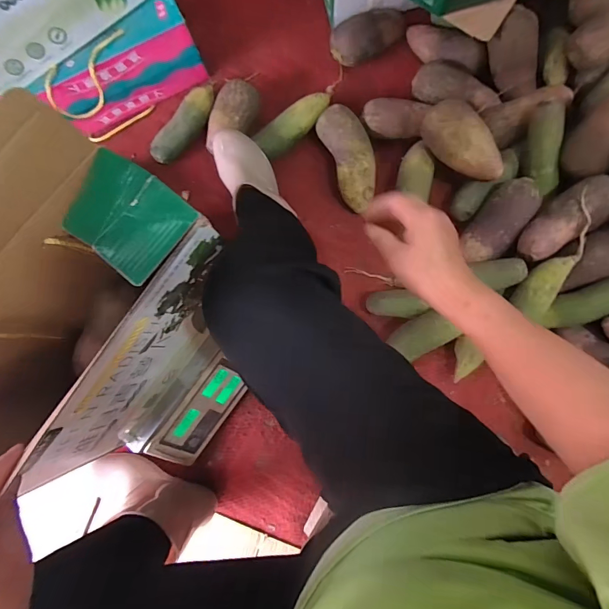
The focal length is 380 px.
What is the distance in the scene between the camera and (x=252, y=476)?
70.4cm

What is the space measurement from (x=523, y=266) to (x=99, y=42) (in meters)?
0.80

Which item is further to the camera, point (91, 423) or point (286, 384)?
point (91, 423)

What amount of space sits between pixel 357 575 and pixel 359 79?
0.79m

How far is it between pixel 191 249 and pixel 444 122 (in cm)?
47.4

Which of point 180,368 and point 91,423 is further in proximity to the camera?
point 180,368

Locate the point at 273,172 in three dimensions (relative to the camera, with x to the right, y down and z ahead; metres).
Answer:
(-0.058, -0.244, 0.707)

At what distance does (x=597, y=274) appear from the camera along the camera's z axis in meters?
0.59

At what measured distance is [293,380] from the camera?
0.35 m

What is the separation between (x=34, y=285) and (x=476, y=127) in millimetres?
672

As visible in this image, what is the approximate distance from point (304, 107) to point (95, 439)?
2.102 feet

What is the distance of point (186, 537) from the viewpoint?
1.854ft

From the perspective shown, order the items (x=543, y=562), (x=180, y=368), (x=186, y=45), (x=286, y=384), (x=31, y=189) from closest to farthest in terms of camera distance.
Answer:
(x=543, y=562) < (x=286, y=384) < (x=31, y=189) < (x=180, y=368) < (x=186, y=45)

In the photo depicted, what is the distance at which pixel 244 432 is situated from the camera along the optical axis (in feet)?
2.33

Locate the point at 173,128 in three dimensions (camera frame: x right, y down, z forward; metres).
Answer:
(-0.247, -0.332, 0.723)

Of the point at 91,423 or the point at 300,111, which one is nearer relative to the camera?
the point at 91,423

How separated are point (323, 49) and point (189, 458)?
2.766 ft

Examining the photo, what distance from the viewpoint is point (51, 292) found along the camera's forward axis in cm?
47.4

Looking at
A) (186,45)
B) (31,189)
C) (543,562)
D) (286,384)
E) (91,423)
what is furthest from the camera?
(186,45)

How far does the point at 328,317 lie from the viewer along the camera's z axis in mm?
361

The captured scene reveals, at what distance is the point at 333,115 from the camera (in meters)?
0.68

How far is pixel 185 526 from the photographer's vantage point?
0.58 m

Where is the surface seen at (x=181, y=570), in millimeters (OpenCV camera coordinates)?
(-139, 299, 431)
